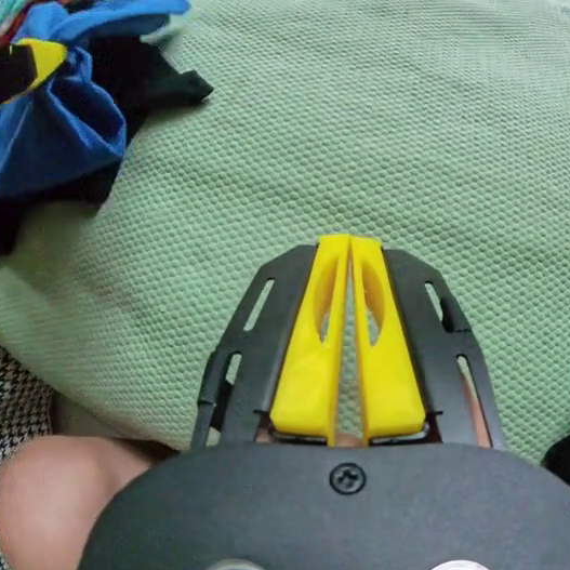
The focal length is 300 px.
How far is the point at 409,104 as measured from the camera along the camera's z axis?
0.20 meters

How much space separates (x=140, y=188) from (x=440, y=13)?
343 millimetres

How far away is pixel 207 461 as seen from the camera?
0.05 metres

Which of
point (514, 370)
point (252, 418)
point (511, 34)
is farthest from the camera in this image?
point (511, 34)

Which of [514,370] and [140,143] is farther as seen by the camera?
[140,143]

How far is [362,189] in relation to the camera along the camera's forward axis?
7.68 inches

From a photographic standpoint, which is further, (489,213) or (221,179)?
(221,179)

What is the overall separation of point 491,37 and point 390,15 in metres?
0.11

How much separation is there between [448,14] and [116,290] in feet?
1.36

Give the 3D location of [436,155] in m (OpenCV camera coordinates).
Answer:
(0.109, -0.096, 0.188)

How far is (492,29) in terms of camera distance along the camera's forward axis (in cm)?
19.2

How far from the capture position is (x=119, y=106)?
0.750 feet

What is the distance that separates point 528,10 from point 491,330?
0.41m

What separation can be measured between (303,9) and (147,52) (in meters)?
0.17

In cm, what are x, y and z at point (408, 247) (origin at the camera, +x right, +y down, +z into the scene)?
(8.1, -2.4, 18.6)

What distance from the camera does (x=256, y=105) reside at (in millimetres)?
214

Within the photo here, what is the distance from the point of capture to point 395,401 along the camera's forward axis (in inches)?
2.44

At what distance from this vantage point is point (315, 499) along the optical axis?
0.05 m

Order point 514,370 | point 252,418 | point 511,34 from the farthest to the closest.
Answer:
point 511,34, point 514,370, point 252,418

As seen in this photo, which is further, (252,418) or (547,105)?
(547,105)

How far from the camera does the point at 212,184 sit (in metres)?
0.21

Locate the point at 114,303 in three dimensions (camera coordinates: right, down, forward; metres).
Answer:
(-0.136, 0.017, 0.224)

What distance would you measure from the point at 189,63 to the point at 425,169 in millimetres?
239
